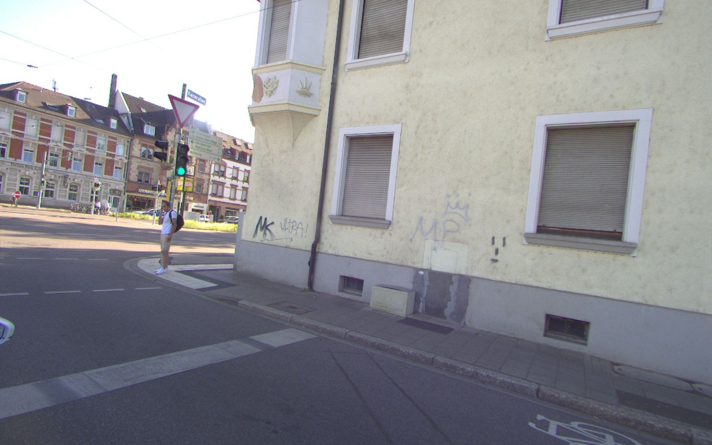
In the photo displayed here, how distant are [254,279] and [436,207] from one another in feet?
16.0

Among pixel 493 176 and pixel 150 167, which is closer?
pixel 493 176

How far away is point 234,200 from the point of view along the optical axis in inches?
2781

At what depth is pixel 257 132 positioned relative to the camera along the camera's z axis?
9.61m

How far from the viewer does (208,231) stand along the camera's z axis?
30953 millimetres

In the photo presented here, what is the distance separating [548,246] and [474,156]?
1964 millimetres

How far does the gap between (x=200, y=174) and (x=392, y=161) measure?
209 feet

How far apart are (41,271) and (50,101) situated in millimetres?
55506

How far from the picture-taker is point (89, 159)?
49628 millimetres

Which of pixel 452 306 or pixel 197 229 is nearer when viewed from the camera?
pixel 452 306

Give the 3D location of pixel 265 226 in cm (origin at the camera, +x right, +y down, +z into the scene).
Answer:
(-233, -15, 925)

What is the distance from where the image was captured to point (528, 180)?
6.18 meters

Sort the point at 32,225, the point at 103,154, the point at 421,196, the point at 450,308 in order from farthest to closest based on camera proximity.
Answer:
the point at 103,154 → the point at 32,225 → the point at 421,196 → the point at 450,308

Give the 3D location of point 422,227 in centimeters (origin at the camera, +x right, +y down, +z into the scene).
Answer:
(125, -9, 704)

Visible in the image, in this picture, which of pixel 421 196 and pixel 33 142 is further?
pixel 33 142

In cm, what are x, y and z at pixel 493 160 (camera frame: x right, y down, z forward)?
(240, -122, 646)

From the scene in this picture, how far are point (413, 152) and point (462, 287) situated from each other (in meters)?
2.68

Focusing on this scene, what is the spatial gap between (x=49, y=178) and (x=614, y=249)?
2332 inches

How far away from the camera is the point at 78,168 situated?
51.4 m

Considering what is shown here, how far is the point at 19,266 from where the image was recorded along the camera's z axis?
300 inches

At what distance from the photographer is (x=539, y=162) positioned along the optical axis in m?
6.09

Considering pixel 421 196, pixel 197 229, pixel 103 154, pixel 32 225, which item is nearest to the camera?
pixel 421 196

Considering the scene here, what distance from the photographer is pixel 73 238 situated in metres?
13.8
